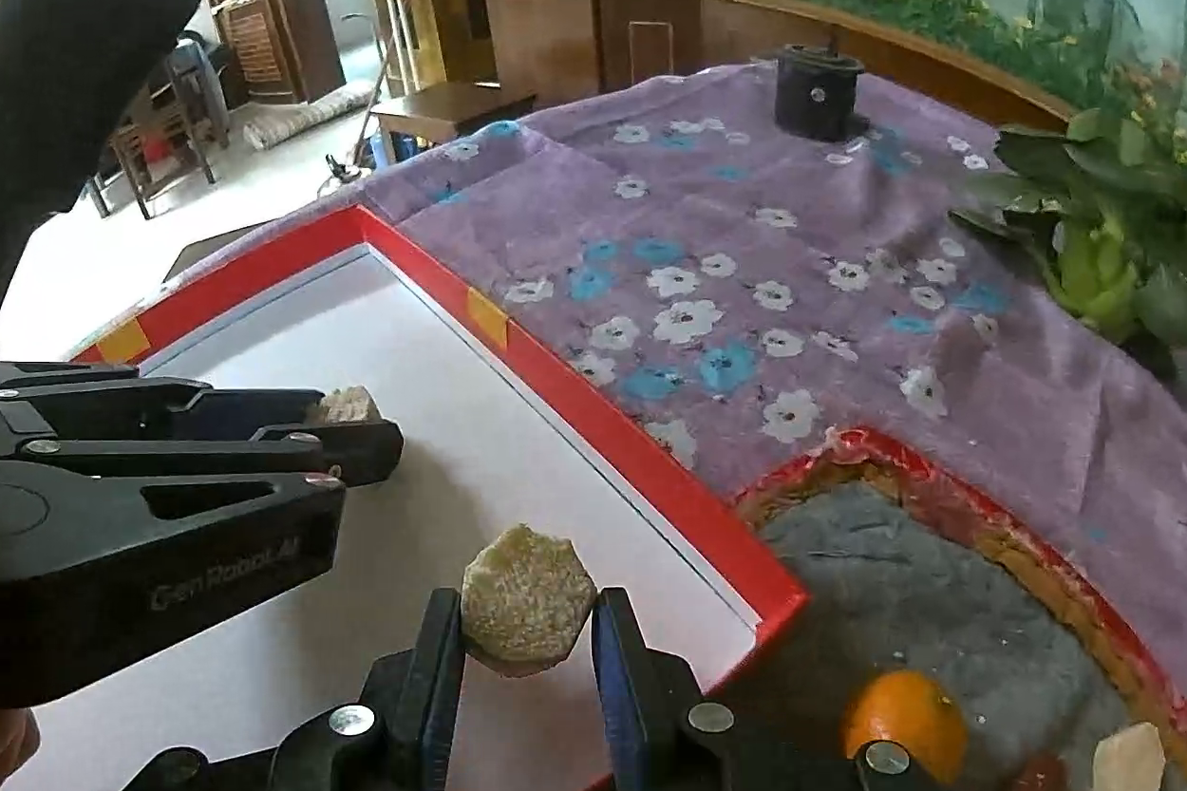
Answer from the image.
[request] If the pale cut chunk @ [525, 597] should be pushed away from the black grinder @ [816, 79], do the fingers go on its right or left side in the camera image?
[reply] Right.
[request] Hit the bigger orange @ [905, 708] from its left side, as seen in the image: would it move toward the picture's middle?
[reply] No.
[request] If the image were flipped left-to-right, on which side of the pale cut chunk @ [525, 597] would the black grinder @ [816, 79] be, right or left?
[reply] Left.
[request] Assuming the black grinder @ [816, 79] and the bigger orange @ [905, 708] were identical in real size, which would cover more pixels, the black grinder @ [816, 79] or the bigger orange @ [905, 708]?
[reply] The bigger orange.
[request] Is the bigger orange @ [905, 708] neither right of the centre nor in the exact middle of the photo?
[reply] No.
